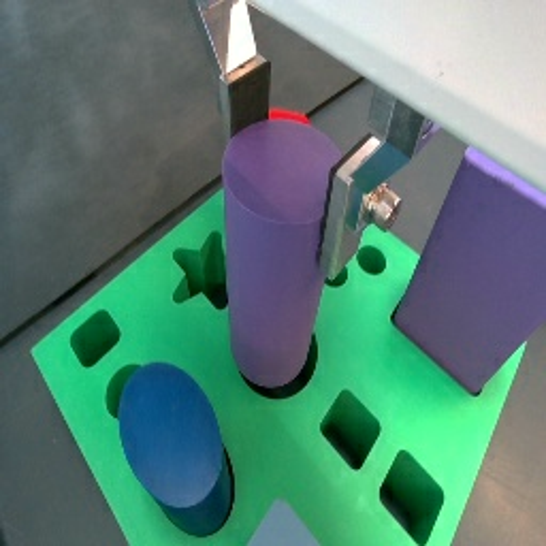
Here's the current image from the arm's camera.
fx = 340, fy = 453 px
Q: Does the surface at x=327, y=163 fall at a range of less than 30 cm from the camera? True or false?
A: True.
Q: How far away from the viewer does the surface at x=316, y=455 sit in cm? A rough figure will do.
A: Estimated at 18 cm.
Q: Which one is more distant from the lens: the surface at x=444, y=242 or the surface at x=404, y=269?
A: The surface at x=404, y=269, I'd say.
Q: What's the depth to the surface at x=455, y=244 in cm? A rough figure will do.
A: Maybe 17 cm.
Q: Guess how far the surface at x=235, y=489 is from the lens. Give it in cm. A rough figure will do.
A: It's roughly 17 cm from the lens.
